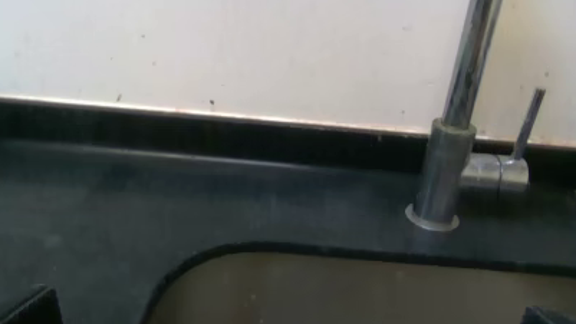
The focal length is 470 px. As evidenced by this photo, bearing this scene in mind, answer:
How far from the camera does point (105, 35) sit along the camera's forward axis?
465mm

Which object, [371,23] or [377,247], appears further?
[371,23]

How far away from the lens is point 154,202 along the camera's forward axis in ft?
1.398

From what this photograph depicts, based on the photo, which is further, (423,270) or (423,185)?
(423,185)

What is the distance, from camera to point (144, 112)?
490mm

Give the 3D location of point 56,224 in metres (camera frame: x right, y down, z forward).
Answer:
(-0.191, 0.052, 0.388)

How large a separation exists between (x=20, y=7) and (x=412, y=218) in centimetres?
42.8

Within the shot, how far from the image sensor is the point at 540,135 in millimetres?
502

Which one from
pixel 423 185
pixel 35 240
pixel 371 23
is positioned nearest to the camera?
pixel 35 240

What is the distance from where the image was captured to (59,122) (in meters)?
0.498

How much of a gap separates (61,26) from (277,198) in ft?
0.901

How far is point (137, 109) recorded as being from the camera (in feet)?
1.616

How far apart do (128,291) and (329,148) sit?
0.250 meters

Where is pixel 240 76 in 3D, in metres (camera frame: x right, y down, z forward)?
(-0.048, -0.087, 0.478)

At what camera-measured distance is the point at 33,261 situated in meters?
0.348

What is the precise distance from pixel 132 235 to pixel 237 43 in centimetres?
20.9

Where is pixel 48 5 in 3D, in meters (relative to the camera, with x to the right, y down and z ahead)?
(-0.234, -0.153, 0.454)

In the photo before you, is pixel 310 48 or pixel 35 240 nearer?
pixel 35 240

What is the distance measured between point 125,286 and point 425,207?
10.16 inches

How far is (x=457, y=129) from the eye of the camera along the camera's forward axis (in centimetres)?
39.4

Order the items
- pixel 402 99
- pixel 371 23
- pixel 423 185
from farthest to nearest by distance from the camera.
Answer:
1. pixel 402 99
2. pixel 371 23
3. pixel 423 185

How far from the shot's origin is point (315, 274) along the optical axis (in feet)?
1.245

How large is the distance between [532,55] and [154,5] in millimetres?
375
